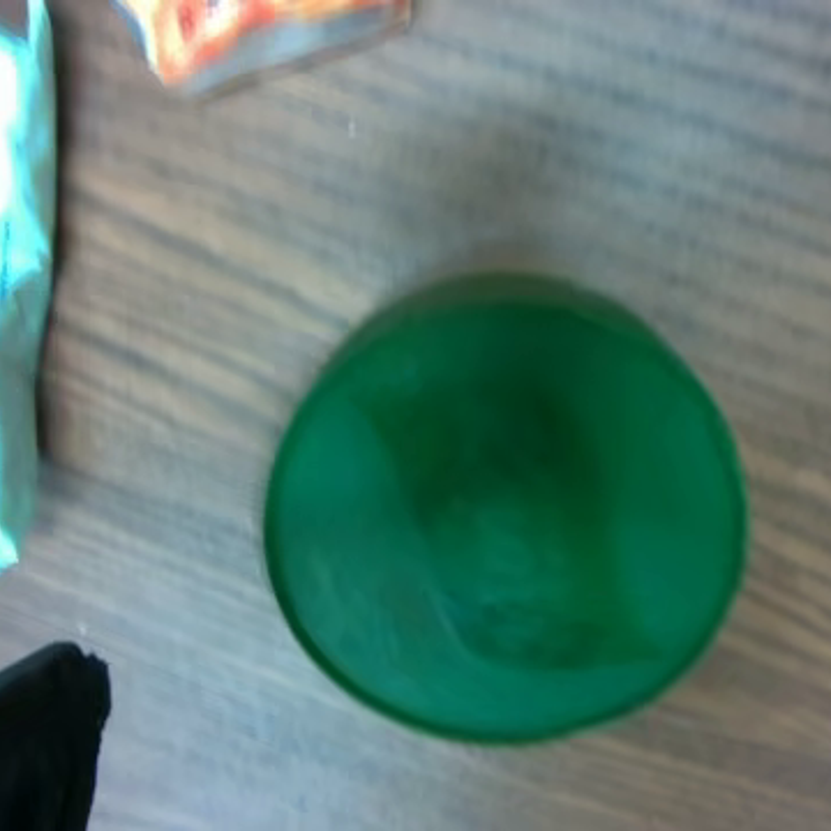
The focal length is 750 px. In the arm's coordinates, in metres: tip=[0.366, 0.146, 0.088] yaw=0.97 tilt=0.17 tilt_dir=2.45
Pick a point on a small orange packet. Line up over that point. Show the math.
Small orange packet: pixel (215, 42)
Where the gripper would land: (485, 456)
Offset right in the image ≈ -0.050 m
Offset up in the image ≈ 0.089 m
Image right, in the arm's axes = (cos(yaw), sin(yaw)) = (cos(0.97), sin(0.97)) = (0.565, 0.825)
Image up, in the arm's axes = (-sin(yaw), cos(yaw)) = (-0.825, 0.565)
Move = offset right · image right + offset up · image up = -0.050 · (0.565, 0.825) + 0.089 · (-0.825, 0.565) = (-0.102, 0.009) m
New position = tip + move = (0.366, 0.146) + (-0.102, 0.009) = (0.264, 0.155) m
Distance to move = √((-0.102)² + 0.009²) = 0.102 m
Already lined up (within 0.02 m)? 0.102 ≥ 0.02, so no
